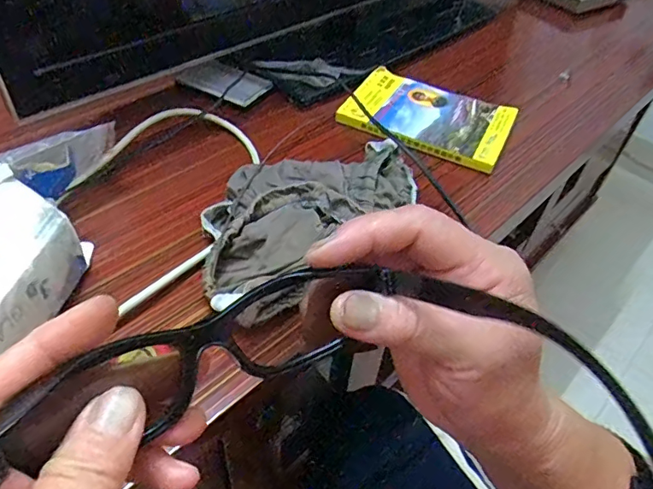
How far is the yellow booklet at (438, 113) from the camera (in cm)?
60.9
